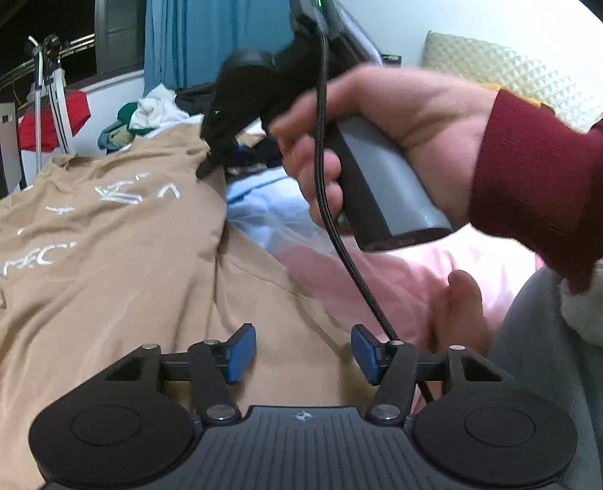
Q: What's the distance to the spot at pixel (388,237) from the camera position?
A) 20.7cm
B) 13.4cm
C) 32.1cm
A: B)
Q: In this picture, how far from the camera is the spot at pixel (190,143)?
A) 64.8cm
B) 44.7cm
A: B)
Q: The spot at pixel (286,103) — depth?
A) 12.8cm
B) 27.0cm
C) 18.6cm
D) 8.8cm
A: C)
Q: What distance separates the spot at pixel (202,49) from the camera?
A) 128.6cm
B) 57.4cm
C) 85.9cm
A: A)
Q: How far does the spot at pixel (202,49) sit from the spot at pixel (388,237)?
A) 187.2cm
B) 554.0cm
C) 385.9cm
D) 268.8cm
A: A)
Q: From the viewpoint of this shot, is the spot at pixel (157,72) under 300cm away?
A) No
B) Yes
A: B)
